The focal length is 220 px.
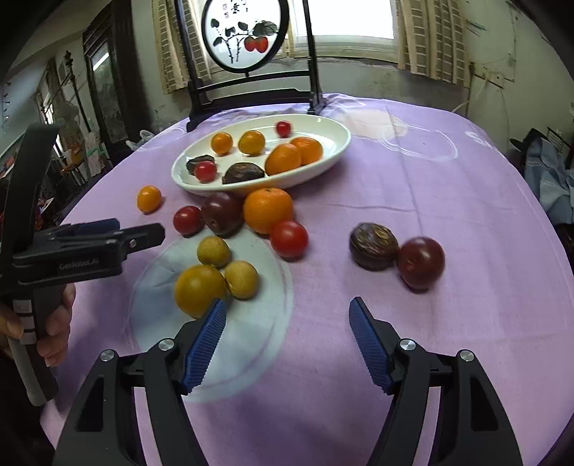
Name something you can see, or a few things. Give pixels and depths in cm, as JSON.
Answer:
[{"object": "yellow fruit", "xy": [200, 290], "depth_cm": 13.8}, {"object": "passion fruit", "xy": [374, 246], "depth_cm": 15.7}]

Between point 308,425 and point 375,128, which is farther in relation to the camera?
point 375,128

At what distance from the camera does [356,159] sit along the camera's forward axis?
0.28 metres

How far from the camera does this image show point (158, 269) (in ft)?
0.63

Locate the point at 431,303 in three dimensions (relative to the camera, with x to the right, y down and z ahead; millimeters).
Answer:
(107, 44, 136)

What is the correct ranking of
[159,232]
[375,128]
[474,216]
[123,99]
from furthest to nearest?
[123,99] → [375,128] → [474,216] → [159,232]

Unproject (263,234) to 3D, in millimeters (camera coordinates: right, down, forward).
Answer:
(-23, -8, 205)

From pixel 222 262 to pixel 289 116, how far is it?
311mm

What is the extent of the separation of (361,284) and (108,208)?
0.41 m

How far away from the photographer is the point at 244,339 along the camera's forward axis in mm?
141

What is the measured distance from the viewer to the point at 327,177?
0.840ft

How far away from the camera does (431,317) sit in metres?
0.13

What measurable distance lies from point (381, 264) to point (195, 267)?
137 mm

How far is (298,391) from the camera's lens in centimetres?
11.2

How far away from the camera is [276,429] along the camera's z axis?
0.10 m

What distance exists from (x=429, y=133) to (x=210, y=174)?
39.3cm

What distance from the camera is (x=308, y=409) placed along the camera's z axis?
10.3 cm

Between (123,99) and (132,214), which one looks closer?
(132,214)
